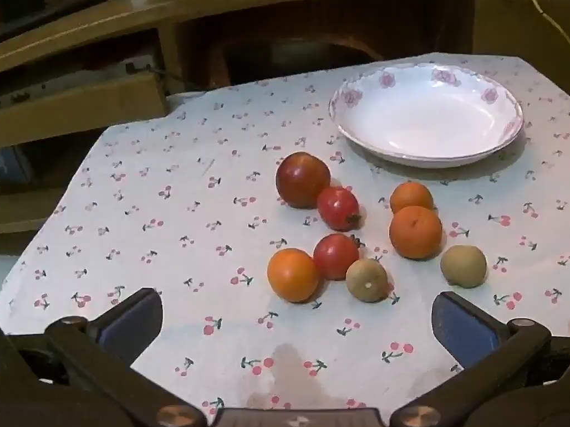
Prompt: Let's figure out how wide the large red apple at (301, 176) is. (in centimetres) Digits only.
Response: 3.5

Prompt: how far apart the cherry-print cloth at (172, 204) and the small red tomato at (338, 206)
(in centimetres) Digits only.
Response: 14.4

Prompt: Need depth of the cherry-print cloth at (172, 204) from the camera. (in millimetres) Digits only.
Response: 336

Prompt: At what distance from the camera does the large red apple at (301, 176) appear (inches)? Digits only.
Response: 11.7

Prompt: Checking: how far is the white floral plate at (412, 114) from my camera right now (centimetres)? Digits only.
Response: 38.7

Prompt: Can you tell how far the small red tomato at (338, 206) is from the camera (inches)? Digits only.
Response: 11.1

